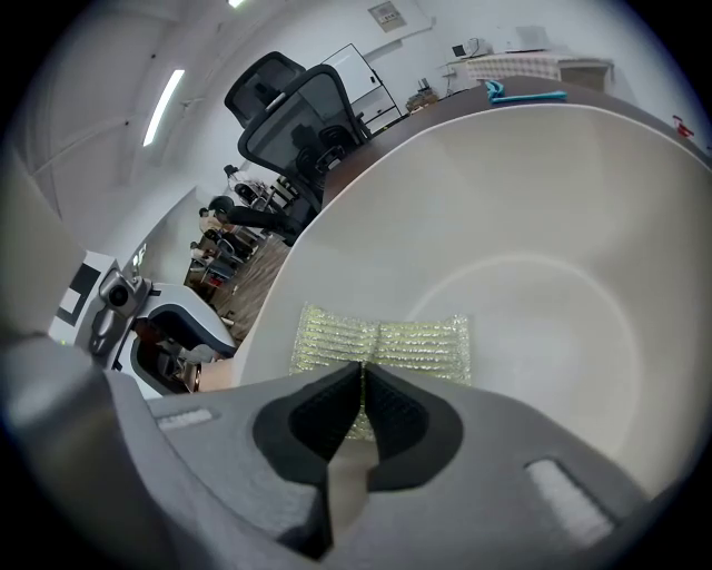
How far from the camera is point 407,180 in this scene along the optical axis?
0.105 metres

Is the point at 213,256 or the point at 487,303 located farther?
the point at 213,256

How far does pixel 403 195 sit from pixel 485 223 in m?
0.067

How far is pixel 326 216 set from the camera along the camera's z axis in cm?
11.3

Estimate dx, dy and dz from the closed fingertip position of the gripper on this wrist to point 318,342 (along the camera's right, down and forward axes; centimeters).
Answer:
(-2.5, -0.5, 1.8)

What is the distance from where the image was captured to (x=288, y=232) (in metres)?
1.387

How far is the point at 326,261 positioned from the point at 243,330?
299.0cm

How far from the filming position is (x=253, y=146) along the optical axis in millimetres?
545

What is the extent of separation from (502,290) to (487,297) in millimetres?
13

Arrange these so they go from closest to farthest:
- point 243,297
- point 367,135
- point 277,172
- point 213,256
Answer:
point 277,172 → point 367,135 → point 243,297 → point 213,256

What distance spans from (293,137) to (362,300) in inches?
33.73

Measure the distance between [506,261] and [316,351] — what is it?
164mm

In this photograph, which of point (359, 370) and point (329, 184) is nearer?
point (359, 370)

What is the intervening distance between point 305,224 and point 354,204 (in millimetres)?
1409

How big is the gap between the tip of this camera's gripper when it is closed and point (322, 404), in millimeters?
41

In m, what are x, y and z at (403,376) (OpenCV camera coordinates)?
(0.024, 0.053, 0.083)

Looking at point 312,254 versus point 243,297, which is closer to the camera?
point 312,254

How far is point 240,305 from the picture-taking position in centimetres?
282.0

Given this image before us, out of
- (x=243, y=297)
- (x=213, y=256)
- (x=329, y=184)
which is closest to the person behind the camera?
(x=329, y=184)

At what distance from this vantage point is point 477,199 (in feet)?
0.336

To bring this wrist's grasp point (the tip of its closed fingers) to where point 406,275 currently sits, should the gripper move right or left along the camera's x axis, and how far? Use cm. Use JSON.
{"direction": "right", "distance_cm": 4.6}

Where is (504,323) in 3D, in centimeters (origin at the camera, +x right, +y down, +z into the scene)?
(10.2, 3.0, 9.5)

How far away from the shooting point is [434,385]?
7.0 cm

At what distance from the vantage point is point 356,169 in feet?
1.300

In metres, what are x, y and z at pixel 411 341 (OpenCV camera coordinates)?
(0.041, 0.048, 0.127)

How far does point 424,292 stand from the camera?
13.9 centimetres

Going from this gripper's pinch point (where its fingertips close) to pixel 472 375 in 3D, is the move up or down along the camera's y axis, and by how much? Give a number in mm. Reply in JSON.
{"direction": "down", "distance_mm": 21}
